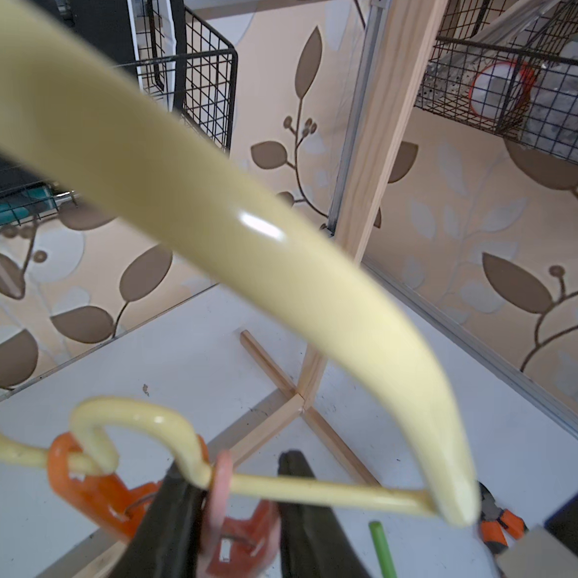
In this image, the depth of the pink plastic peg at 223,477 is roughly 8 centimetres.
